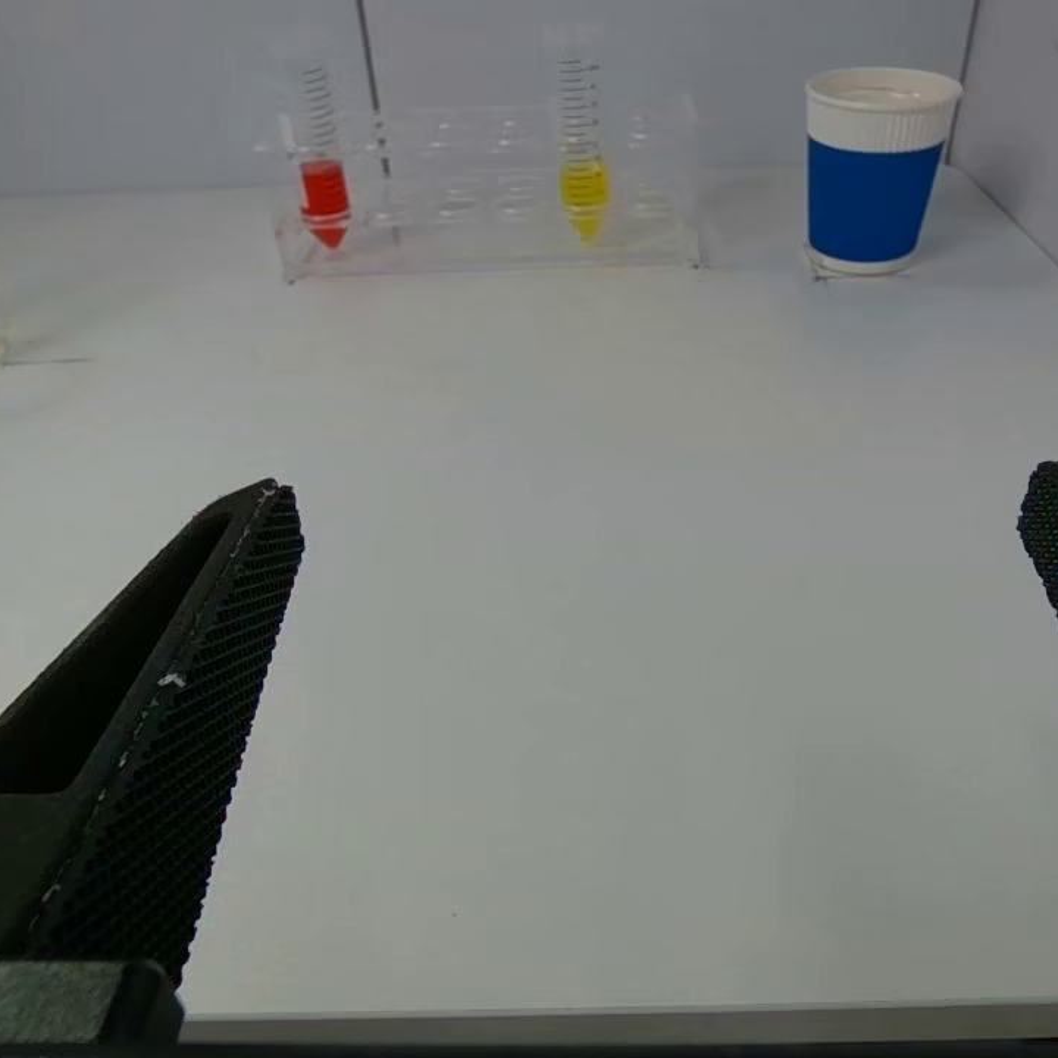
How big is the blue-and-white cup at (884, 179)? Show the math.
Real size ≈ 11.0 cm
Opposite edges: (884, 68), (884, 272)
Size in pixels = 272 - 68 = 204 px
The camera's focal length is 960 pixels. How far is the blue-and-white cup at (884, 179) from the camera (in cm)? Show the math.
Depth = focal length × real size / size in pixels = 960 × 11.0 / 204 = 51.8 cm
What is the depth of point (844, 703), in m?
0.282
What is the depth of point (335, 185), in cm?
53.1
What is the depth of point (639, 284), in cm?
52.3
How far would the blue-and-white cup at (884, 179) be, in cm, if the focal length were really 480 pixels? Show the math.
Depth = focal length × real size / size in pixels = 480 × 11.0 / 204 = 25.9 cm
